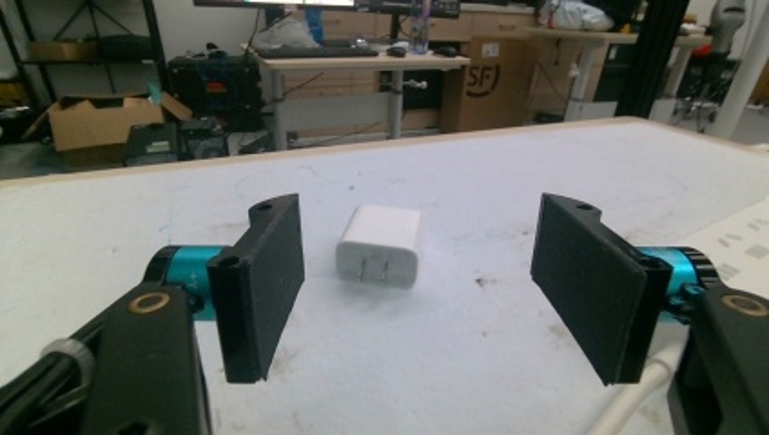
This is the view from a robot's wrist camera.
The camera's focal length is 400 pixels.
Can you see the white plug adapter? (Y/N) Y.
